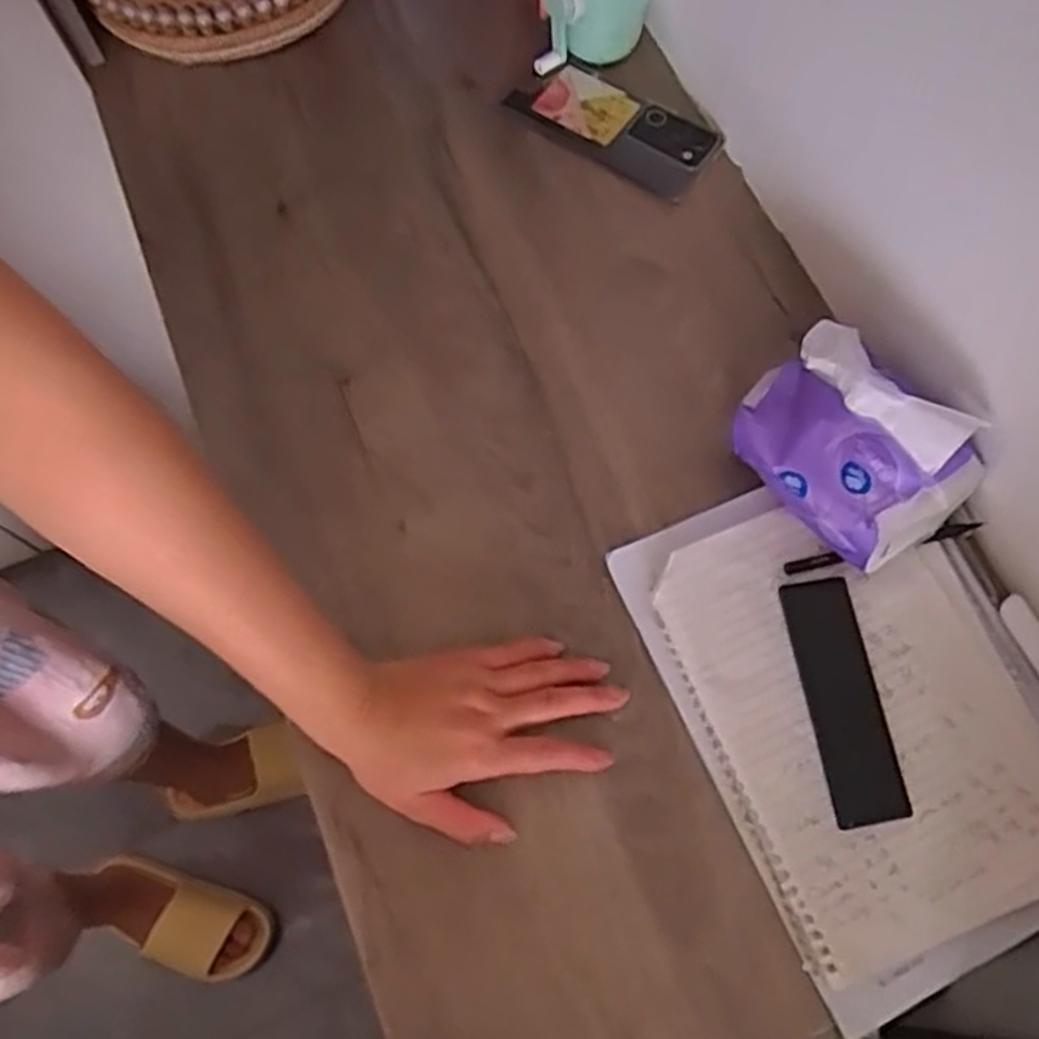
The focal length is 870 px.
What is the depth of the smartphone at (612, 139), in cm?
67.5
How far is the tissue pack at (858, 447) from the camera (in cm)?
53.5
